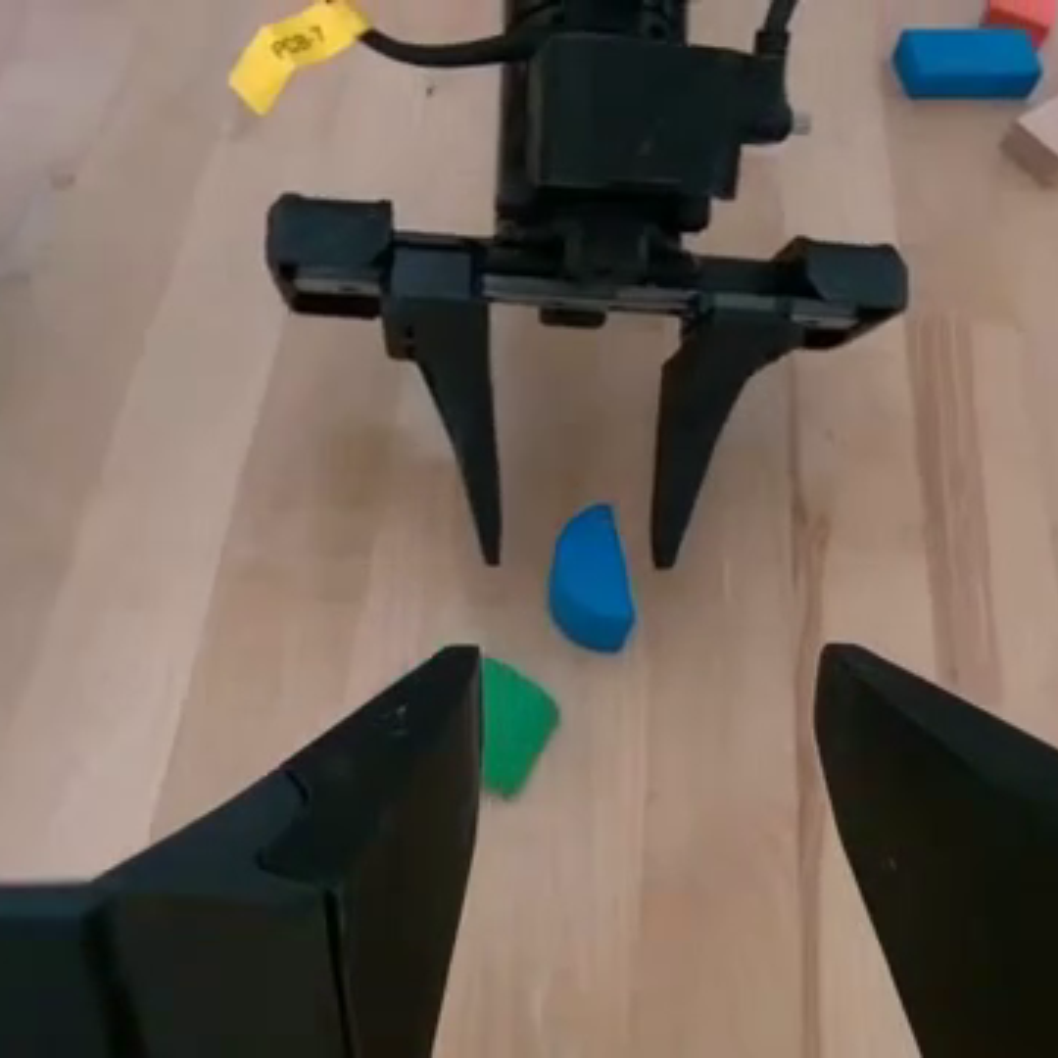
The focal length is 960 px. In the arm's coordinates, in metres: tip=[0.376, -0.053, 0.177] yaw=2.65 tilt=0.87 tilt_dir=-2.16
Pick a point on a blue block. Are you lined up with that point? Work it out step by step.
Blue block: pixel (956, 63)
Spot straight below the gripper: (525, 922)
Offset right in the picture ~ 0.185 m
Offset up in the picture ~ 0.352 m
Picture right, in the arm's axes = (cos(yaw), sin(yaw)) = (cos(2.65), sin(2.65)) = (-0.882, 0.472)
Picture up, in the arm's axes = (-sin(yaw), cos(yaw)) = (-0.472, -0.882)
Move = offset right * picture right + offset up * picture up = 0.185 * (-0.882, 0.472) + 0.352 * (-0.472, -0.882) = (-0.329, -0.223) m
Goal = tip + move = (0.376, -0.053) + (-0.329, -0.223) = (0.047, -0.276) m
Length of the move = sqrt((-0.329)**2 + (-0.223)**2) = 0.397 m
Lined up (within 0.02 m)? 0.397 >= 0.02, so no
